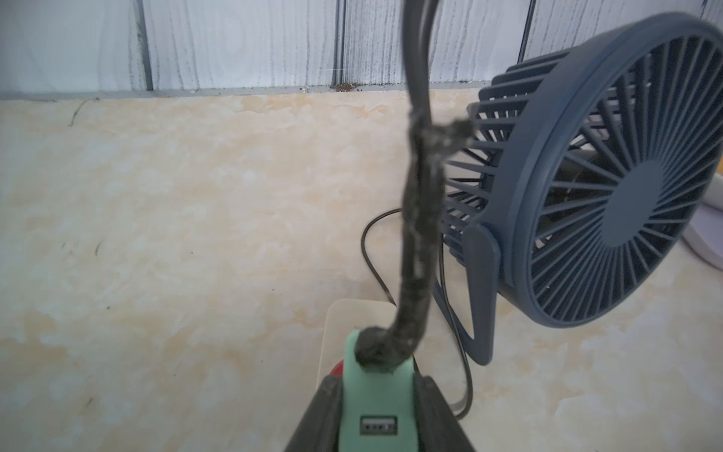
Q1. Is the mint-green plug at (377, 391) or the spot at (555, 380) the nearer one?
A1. The mint-green plug at (377, 391)

